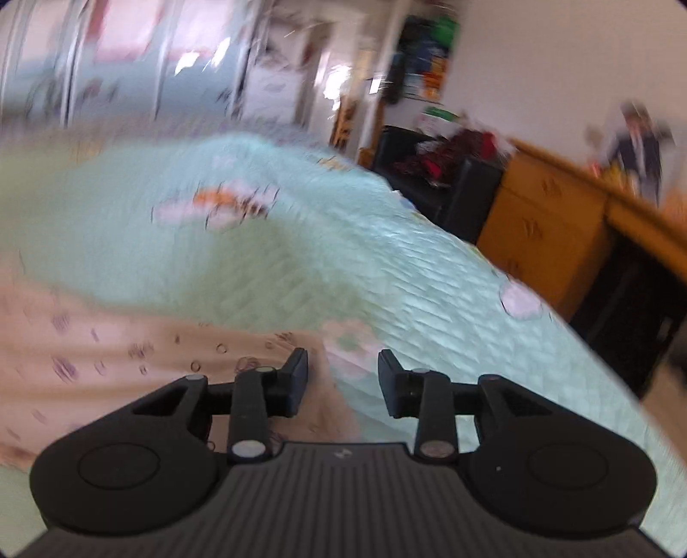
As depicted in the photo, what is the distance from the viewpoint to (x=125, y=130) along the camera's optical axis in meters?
0.727

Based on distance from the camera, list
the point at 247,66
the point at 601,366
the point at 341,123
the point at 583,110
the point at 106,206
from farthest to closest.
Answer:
the point at 341,123 > the point at 247,66 > the point at 583,110 > the point at 106,206 > the point at 601,366

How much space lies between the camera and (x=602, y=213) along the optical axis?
2.116 feet

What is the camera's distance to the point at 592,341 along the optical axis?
2.651 ft

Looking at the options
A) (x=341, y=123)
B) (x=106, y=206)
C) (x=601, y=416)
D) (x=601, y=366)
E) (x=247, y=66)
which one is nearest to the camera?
(x=601, y=416)

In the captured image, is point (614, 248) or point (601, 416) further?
point (614, 248)

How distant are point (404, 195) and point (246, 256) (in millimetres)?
1109

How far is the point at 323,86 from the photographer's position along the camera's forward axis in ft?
8.308

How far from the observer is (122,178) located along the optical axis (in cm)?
37.3

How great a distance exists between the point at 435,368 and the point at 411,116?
239.4 cm

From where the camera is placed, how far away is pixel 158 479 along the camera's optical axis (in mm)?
42

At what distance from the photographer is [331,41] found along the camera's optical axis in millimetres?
2252

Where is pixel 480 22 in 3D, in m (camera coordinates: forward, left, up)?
(1.465, -0.904, 1.723)

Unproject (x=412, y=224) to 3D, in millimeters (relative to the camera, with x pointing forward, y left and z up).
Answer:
(398, -86, 71)

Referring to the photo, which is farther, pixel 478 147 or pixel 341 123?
pixel 341 123

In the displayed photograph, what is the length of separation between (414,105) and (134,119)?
1941 mm

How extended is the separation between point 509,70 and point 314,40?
5.561 ft

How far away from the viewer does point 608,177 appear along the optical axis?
2.867 ft

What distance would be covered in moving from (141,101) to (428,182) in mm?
1889

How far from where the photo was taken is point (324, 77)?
247.4cm

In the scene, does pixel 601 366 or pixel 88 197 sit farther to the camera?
pixel 88 197

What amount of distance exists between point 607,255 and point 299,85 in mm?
2049

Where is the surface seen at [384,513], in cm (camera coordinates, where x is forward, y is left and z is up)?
(4.0, -0.6, -3.6)
